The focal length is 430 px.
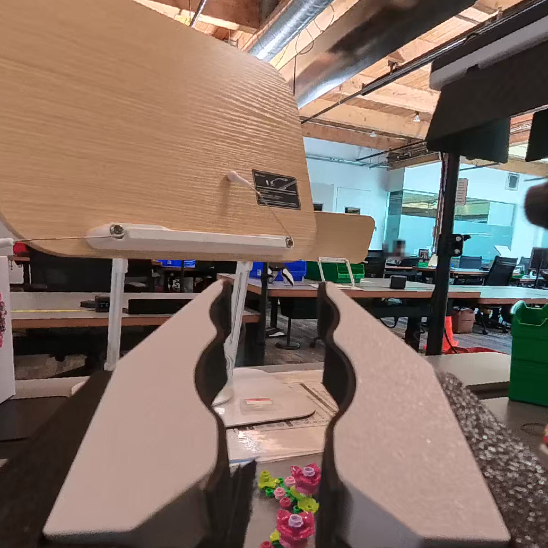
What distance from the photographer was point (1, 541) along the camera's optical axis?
0.186ft

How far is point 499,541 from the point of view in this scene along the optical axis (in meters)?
0.058

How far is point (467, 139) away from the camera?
2.194 ft

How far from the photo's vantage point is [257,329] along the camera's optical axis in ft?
5.936

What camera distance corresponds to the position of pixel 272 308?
15.106ft

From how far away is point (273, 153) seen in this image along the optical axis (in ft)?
1.681

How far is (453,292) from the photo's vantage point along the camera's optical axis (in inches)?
84.84

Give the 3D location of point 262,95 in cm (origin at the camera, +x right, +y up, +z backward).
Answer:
(-1.3, 19.6, -52.0)

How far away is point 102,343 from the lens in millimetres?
1612

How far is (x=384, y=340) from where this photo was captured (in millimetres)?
103
